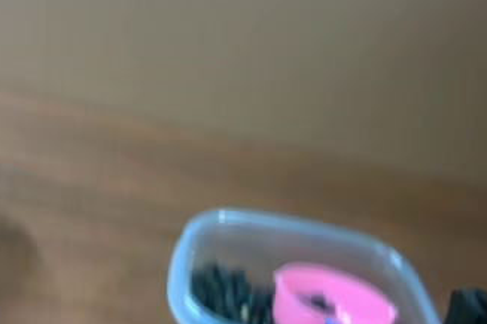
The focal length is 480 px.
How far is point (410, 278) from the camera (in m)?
0.315
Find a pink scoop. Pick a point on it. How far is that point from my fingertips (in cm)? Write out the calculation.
Where the fingertips would meet: pixel (221, 310), depth ≈ 9.5 cm
Pink scoop: pixel (362, 309), depth ≈ 31.9 cm
Forward = object depth - fingertip depth = 31.9 - 9.5 = 22.4 cm
Right of the fingertips ≈ 9.3 cm
Down from the fingertips ≈ 8.3 cm
Distance = √(forward² + right² + down²) = √(22.4² + 9.3² + 8.3²) = 25.6 cm
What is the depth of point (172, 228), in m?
0.434
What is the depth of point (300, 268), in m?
0.330
